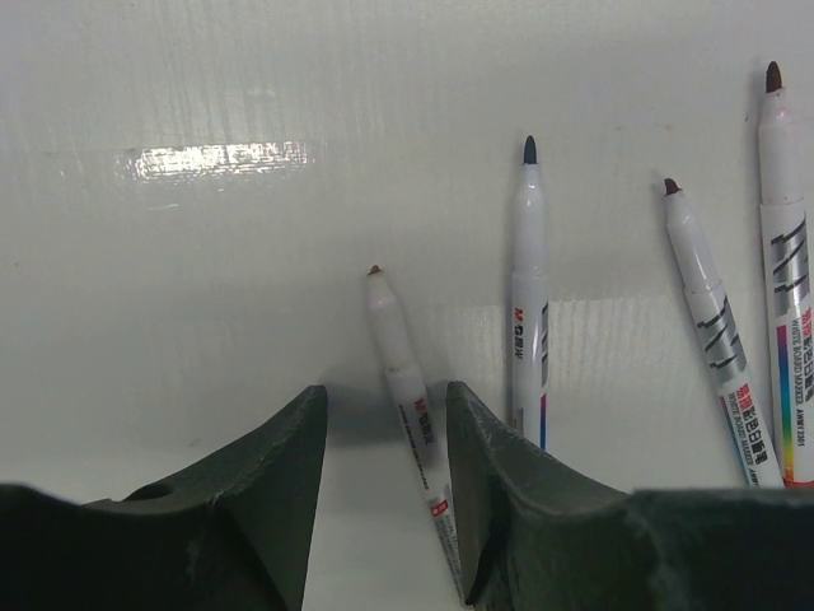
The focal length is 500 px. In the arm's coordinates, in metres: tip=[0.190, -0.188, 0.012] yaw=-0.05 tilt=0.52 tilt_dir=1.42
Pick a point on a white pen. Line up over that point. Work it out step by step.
White pen: at (716, 330)
Going straight down, the gripper lands at: (386, 391)
Gap right in the picture ≈ 0.095 m
Gap up in the picture ≈ 0.020 m
Picture right, in the arm's axes = (cos(yaw), sin(yaw)) = (cos(-0.05), sin(-0.05)) = (0.999, -0.050)
Picture up, in the arm's axes = (-sin(yaw), cos(yaw)) = (0.050, 0.999)
Move = gap right × picture right + gap up × picture up = 0.095 × (0.999, -0.050) + 0.020 × (0.050, 0.999) = (0.096, 0.015) m
New position = tip + move = (0.190, -0.188) + (0.096, 0.015) = (0.286, -0.173) m
Length of the move = √(0.096² + 0.015²) = 0.097 m
Lined up to begin with (within 0.02 m)? 0.097 ≥ 0.02, so no
